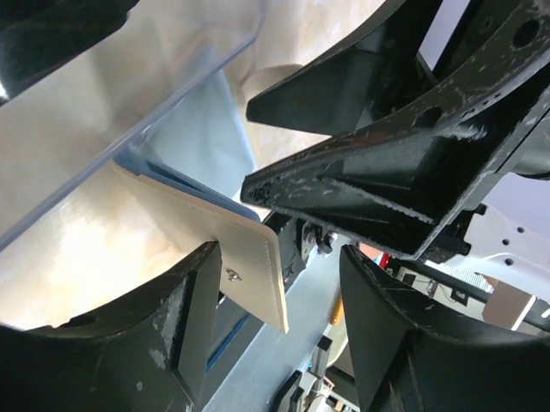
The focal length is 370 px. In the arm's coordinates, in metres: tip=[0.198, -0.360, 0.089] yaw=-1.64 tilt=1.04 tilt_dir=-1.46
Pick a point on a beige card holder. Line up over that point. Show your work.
Beige card holder: pixel (197, 222)
Spot straight below the gripper: (143, 193)
Gap right in the picture: about -0.010 m, ignoring height (the point only appears right of the landing spot because of the viewpoint)
Gap up in the picture: about 0.009 m, ignoring height (the point only appears below the landing spot because of the viewpoint)
Picture right, in the arm's axes = (cos(yaw), sin(yaw)) = (cos(-1.64), sin(-1.64)) = (-0.069, -0.998)
Picture up, in the arm's axes = (-sin(yaw), cos(yaw)) = (0.998, -0.069)
Move = gap right * picture right + gap up * picture up = -0.010 * (-0.069, -0.998) + 0.009 * (0.998, -0.069) = (0.010, 0.009) m
Target = tip + move = (0.198, -0.360) + (0.010, 0.009) = (0.208, -0.351) m
Length of the move = sqrt(0.010^2 + 0.009^2) = 0.013 m
Lined up to begin with (within 0.02 m)? 0.013 < 0.02, so yes
